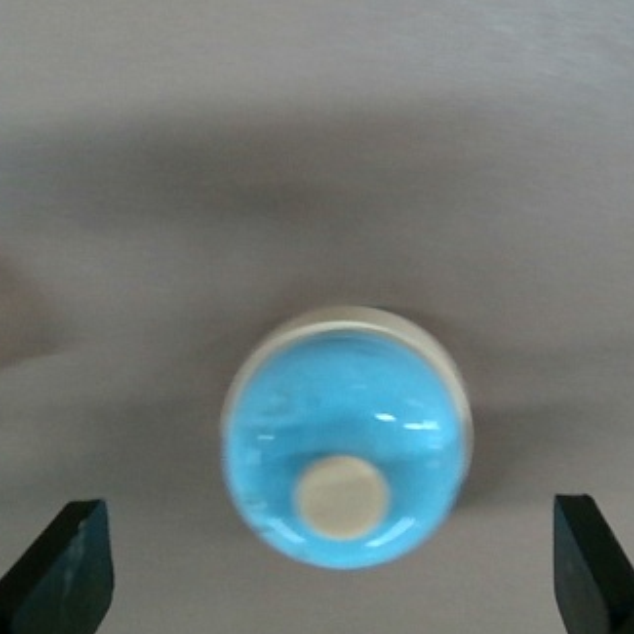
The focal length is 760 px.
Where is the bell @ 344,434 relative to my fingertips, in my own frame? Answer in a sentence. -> My fingers reach the bell @ 344,434 once I move 0.3 cm right, 1.4 cm up and 1.1 cm forward.
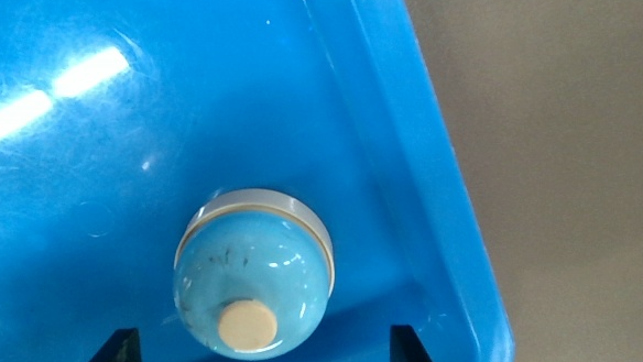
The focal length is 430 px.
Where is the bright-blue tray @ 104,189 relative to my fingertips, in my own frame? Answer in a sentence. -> My fingers reach the bright-blue tray @ 104,189 once I move 6.3 cm left, 5.5 cm up and 1.0 cm forward.
